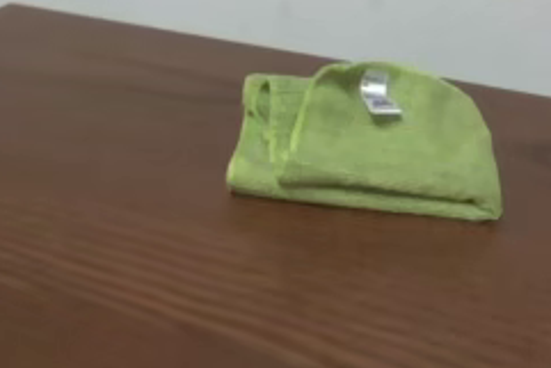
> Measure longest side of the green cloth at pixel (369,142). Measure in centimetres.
16.3 centimetres
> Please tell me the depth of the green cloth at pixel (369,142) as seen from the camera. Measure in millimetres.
470 millimetres
